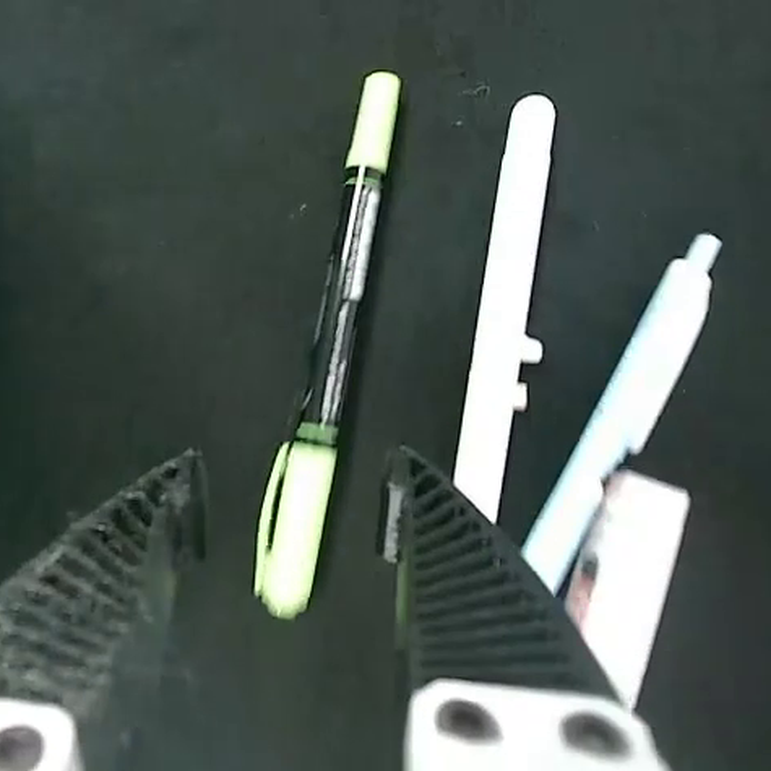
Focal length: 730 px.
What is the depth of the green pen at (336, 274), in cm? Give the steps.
Actual size ≈ 14.5 cm
Opposite edges: (275, 616), (372, 74)
Apparent size = √((372 − 275)² + (616 − 74)²) = 551 px
Depth = focal length × actual size / apparent size = 730 × 14.5 / 551 = 19.2 cm
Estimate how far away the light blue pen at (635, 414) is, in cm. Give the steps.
Actual size ≈ 1.5 cm
Opposite edges: (601, 397), (654, 424)
Apparent size = √((654 − 601)² + (424 − 397)²) = 59 px
Depth = focal length × actual size / apparent size = 730 × 1.5 / 59 = 18.6 cm
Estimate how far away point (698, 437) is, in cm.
19.6
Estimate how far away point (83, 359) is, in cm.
19.4
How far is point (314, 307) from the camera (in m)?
0.20
